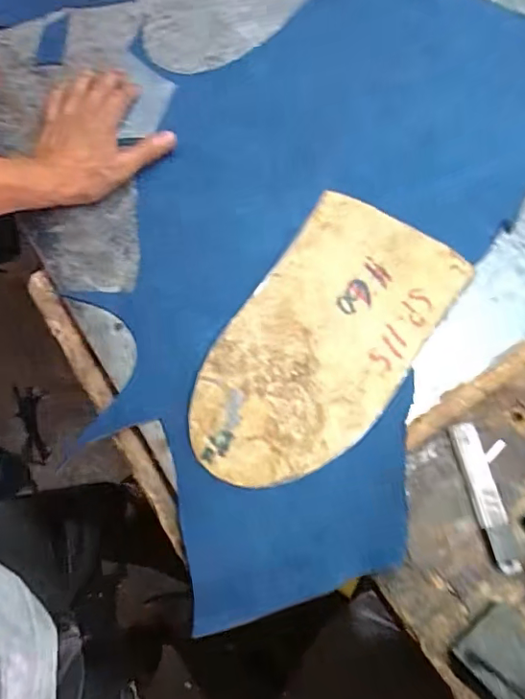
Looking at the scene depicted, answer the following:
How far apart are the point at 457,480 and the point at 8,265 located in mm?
1432

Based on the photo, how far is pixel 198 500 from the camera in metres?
0.412

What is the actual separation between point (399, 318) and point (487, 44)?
0.342 metres

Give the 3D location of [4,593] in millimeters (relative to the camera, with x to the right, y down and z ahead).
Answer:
(-221, 209, 465)

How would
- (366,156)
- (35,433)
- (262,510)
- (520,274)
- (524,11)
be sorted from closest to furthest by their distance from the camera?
1. (262,510)
2. (520,274)
3. (366,156)
4. (524,11)
5. (35,433)

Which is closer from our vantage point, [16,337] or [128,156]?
[128,156]

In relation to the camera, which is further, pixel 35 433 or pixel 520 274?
pixel 35 433

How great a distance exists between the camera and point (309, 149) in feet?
1.807

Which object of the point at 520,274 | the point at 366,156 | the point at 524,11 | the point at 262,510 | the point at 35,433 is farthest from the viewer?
the point at 35,433

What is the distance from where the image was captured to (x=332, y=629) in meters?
1.151

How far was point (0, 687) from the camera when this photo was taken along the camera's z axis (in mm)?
395

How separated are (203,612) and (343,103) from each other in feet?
1.608

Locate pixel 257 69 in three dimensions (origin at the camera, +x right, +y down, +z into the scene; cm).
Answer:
(-0.5, -29.8, 57.6)

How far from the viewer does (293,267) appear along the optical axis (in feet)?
1.588

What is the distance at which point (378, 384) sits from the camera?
442 millimetres

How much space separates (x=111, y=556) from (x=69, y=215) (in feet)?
3.095

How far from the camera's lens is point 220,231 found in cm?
51.1

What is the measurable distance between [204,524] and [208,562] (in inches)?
1.04

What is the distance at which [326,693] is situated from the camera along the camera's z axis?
3.674 ft

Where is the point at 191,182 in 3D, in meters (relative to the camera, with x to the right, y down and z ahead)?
(-0.069, -0.162, 0.526)

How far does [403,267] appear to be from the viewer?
481 millimetres

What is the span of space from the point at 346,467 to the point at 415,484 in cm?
7.2

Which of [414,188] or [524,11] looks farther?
[524,11]
